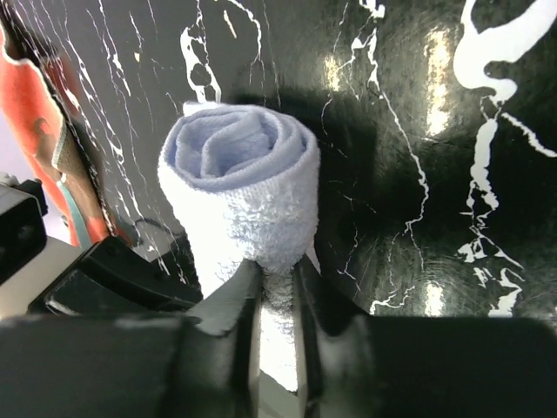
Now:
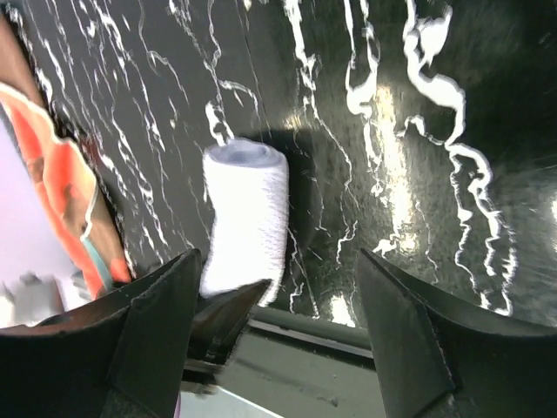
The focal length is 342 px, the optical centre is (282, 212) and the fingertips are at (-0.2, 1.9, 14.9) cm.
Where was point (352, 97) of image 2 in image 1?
[474, 45]
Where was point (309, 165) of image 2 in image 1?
[343, 170]
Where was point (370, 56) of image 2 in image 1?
out of view
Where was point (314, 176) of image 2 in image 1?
[350, 191]
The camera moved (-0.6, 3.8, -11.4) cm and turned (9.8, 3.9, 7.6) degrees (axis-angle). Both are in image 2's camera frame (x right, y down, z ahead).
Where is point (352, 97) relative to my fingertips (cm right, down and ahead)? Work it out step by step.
Same point in image 1: (474, 45)
Lens distortion: small
Without the rotation = (474, 45) rotated by (-9.8, -3.9, -7.6) degrees = (415, 97)
Shift in x = 415 − 352 = 63 px
Pixels from centre = 415 − 282 = 133 px
Depth = (focal length × move right − pixels from centre × move ahead) / shift = (342 × (-0.6) − 133 × (-11.4)) / 63 = (-205.2 − (-1516.2)) / 63 = 1311 / 63 = 20.8 cm
Right of the camera = (x − centre x) × depth / focal length = (352 − 282) × 20.8 / 342 = 4.3 cm
Down from the camera = (y − centre y) × depth / focal length = (97 − 212) × 20.8 / 342 = -7.0 cm
From the fingertips = (right, down, depth) − fingertips = (4.3, -7.0, 20.8) − (-0.2, 1.9, 14.9) = (4.5, -8.9, 5.9) cm
If I closed now, would that point be between the fingertips? no
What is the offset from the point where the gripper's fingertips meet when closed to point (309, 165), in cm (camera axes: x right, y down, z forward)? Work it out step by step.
Same point in image 1: (343, 170)
Lens distortion: small
Without the rotation = (343, 170) rotated by (-9.8, -3.9, -7.6) degrees = (317, 223)
Shift in y = 223 − 165 = 58 px
Pixels from centre = 223 − 212 = 11 px
Depth = (focal length × move down − pixels from centre × move ahead) / shift = (342 × 3.8 − 11 × (-11.4)) / 58 = (1299.6 − (-125.4)) / 58 = 1425 / 58 = 24.6 cm
Right of the camera = (x − centre x) × depth / focal length = (309 − 282) × 24.6 / 342 = 1.9 cm
Down from the camera = (y − centre y) × depth / focal length = (165 − 212) × 24.6 / 342 = -3.4 cm
From the fingertips = (right, down, depth) − fingertips = (1.9, -3.4, 24.6) − (-0.2, 1.9, 14.9) = (2.1, -5.3, 9.7) cm
If I closed now, would that point be between the fingertips? no
